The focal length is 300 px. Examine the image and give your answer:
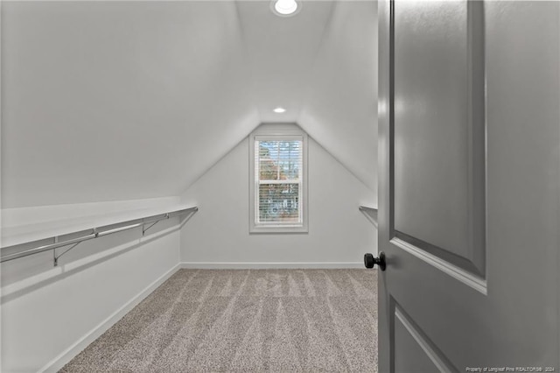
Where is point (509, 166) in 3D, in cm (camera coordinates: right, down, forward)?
(32, -3, 42)

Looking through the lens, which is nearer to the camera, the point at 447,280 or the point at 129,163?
the point at 447,280

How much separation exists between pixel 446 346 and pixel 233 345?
1.84 m

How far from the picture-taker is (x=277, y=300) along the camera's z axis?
2.93 meters

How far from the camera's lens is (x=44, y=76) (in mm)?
1062

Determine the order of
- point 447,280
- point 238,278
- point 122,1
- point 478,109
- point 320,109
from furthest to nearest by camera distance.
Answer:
point 238,278 → point 320,109 → point 122,1 → point 447,280 → point 478,109

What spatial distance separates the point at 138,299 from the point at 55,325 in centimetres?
108

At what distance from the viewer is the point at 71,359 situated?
1.91 m

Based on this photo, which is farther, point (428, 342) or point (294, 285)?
point (294, 285)

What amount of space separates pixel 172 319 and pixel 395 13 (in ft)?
8.64

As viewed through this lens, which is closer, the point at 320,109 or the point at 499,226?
the point at 499,226

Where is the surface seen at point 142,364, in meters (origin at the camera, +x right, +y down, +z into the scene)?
(-0.86, 1.11, 1.86)

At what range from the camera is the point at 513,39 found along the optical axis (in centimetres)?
41

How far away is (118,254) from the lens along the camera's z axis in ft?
8.29

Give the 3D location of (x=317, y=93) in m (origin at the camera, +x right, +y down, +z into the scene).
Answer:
(0.33, -0.83, 2.65)

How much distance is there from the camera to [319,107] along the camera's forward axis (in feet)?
9.50

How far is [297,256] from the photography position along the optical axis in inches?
165

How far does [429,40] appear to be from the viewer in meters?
0.62

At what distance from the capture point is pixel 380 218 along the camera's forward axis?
3.33 ft

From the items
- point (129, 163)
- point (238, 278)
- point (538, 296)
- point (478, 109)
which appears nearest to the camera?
point (538, 296)

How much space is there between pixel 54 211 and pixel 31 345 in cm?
75

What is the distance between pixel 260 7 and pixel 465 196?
1.60 m

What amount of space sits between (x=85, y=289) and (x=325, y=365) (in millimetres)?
1711
